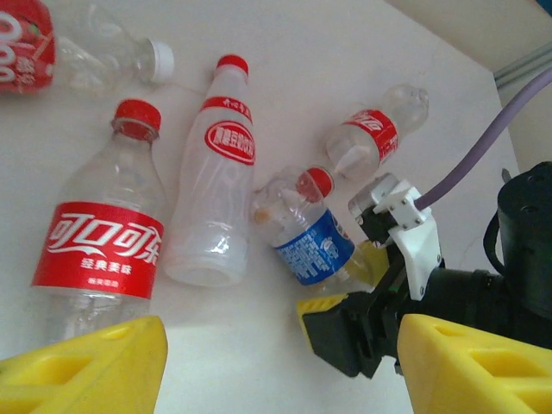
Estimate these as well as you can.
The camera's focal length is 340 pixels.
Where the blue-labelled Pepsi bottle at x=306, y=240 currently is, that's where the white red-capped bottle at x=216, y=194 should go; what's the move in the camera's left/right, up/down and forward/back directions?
right 0.066 m, then down 0.035 m, then forward 0.023 m
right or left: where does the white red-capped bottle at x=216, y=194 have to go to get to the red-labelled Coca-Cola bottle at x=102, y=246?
left
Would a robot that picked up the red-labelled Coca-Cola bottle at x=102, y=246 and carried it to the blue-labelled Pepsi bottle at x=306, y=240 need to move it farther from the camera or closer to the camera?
farther
